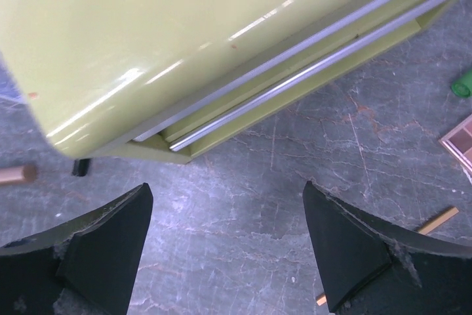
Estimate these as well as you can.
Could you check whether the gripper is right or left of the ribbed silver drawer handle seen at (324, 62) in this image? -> left
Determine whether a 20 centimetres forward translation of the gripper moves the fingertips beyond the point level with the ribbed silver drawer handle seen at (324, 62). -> Yes.
